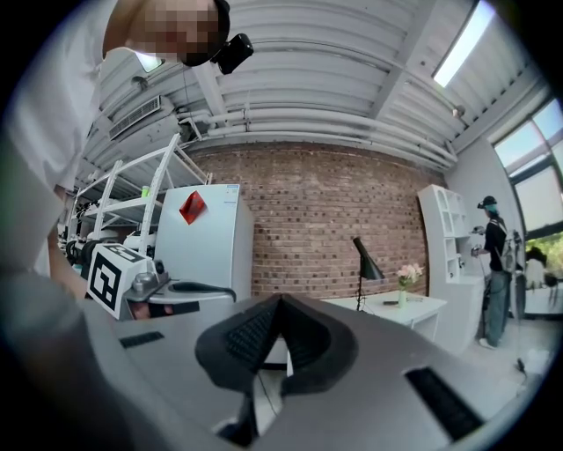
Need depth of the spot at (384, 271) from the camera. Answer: 46 inches
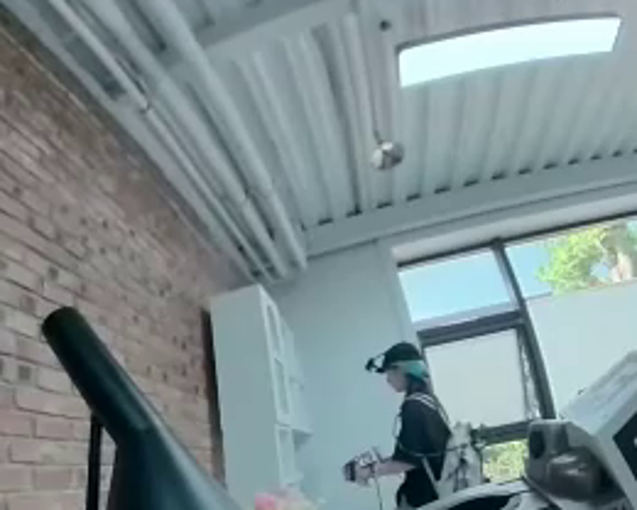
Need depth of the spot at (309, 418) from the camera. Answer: 97 inches
